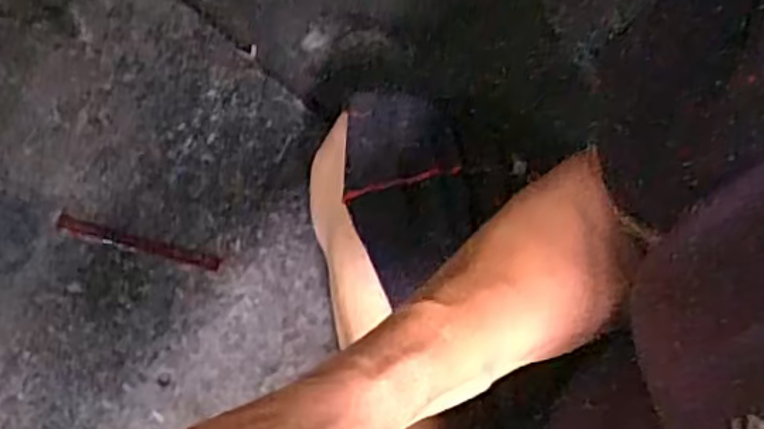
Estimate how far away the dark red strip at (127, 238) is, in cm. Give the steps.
Edges: (55, 221), (220, 267)
True span ≈ 14.1 cm
Span in pixels = sqrt((220 - 55)^2 + (267 - 221)^2) = 171 px
Focal length ≈ 850 px
Depth = focal length * true span / span in pixels = 850 * 14.1 / 171 = 70.1 cm
